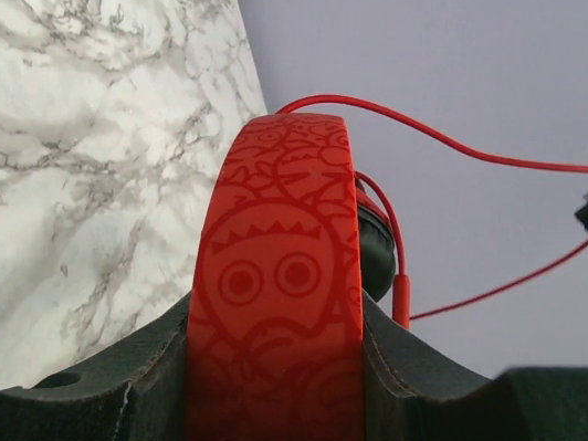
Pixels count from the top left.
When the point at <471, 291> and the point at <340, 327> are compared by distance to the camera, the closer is the point at <340, 327>.
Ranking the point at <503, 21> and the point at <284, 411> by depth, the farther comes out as the point at <503, 21>.
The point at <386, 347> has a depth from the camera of 0.090 metres.
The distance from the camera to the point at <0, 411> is 0.042 metres.
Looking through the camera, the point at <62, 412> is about 0.047 metres away.
